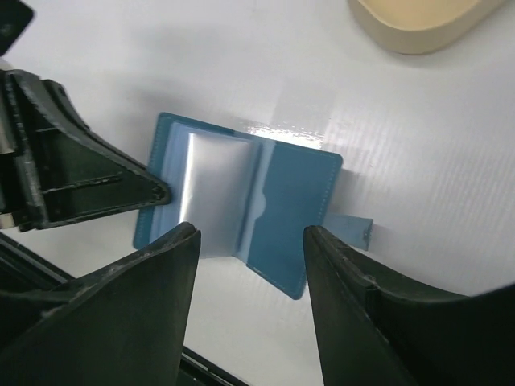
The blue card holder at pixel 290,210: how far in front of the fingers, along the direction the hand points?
I'd say 55 mm.
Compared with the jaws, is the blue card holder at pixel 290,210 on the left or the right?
Right, as far as I can tell.
